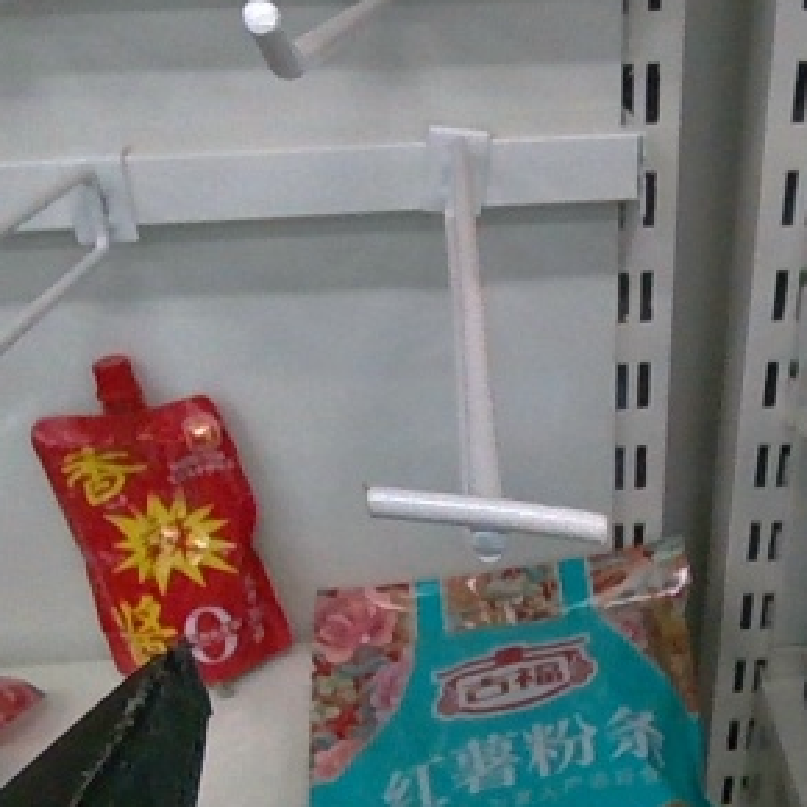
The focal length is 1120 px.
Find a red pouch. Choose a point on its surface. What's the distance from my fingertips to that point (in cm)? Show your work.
Where the fingertips would meet: pixel (653, 699), depth ≈ 10.0 cm
Red pouch: pixel (151, 488), depth ≈ 54.4 cm
Ahead = object depth - fingertip depth = 54.4 - 10.0 = 44.4 cm
Right of the fingertips ≈ -20.6 cm
Down from the fingertips ≈ -0.2 cm
Total distance = sqrt(ahead^2 + right^2 + down^2) = sqrt(44.4^2 + (-20.6)^2 + (-0.2)^2) = 48.9 cm
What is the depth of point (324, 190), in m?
0.467
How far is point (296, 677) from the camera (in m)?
0.589
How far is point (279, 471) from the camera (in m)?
0.561
